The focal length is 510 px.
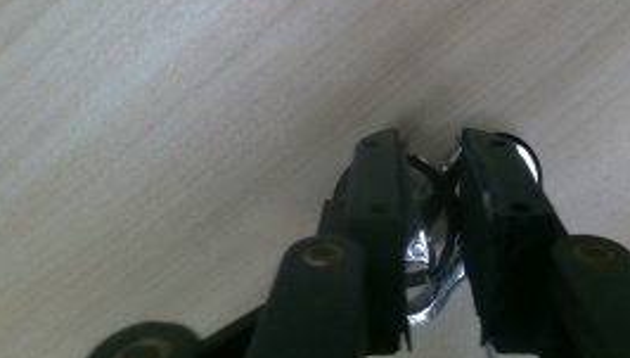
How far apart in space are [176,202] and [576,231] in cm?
9.4

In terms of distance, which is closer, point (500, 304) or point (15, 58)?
point (500, 304)

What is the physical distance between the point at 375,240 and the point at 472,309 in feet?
0.216

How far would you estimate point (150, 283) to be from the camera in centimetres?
12.6

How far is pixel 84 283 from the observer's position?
12.7 centimetres

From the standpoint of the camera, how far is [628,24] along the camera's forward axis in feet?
0.336

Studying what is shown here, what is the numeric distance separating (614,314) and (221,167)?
0.084m

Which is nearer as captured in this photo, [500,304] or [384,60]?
[500,304]

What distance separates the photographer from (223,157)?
0.116m

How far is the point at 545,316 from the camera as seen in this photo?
7.1cm

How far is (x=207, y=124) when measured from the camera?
114 millimetres

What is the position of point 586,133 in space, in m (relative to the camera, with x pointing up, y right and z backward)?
(0.010, 0.062, -0.110)

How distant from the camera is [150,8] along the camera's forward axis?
4.22 inches

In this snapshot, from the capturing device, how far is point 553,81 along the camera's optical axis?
0.352ft

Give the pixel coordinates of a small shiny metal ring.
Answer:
(432, 247)

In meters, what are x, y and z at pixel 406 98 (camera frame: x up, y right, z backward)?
(0.018, 0.020, -0.110)

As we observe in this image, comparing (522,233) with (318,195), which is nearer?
(522,233)

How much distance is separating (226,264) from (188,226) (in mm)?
12
